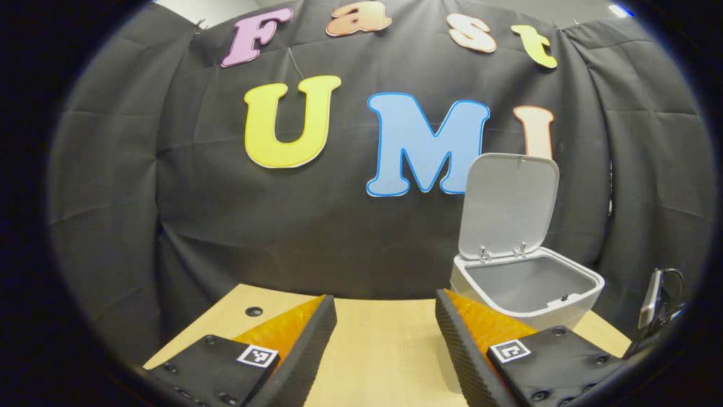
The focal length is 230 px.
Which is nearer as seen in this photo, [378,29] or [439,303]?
[439,303]

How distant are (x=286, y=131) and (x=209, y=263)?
67.0cm

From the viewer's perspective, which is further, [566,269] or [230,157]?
[230,157]

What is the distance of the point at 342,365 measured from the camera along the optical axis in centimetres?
39.3

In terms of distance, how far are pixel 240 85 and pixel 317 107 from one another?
1.214ft

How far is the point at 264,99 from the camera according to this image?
66.3cm

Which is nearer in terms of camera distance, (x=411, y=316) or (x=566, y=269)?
(x=566, y=269)

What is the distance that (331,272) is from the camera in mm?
710

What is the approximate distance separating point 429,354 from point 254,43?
137.3cm

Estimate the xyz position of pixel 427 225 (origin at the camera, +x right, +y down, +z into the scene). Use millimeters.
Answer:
(204, 77, 673)

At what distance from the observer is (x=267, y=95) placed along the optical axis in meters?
0.661

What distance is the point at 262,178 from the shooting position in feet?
2.260

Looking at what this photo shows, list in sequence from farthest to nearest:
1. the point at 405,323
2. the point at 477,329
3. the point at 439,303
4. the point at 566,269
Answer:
1. the point at 405,323
2. the point at 566,269
3. the point at 439,303
4. the point at 477,329

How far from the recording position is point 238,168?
69.1 cm

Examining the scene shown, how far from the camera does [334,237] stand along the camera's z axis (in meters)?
0.695

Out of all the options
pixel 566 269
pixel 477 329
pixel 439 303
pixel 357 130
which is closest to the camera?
pixel 477 329

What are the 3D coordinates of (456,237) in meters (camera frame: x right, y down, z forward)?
(0.301, 0.127, 0.671)

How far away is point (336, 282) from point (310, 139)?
534 mm

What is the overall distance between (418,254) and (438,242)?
0.076 meters

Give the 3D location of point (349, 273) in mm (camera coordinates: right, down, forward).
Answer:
(-42, 258, 707)

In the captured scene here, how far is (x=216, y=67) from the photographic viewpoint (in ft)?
2.193

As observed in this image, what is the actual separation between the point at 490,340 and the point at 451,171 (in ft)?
2.125

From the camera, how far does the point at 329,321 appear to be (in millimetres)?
128
